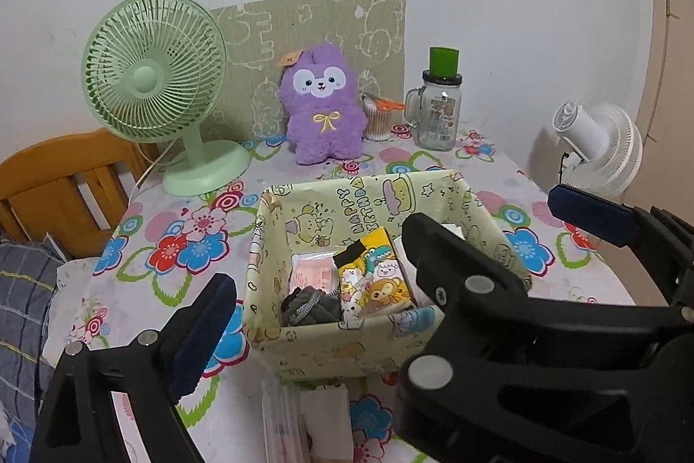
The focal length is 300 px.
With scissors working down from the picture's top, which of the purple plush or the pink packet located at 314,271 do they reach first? the purple plush
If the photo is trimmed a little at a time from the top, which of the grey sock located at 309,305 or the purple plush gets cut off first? the purple plush
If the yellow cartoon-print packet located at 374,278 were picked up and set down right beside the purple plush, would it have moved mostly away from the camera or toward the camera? away from the camera
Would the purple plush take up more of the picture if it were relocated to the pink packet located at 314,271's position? yes
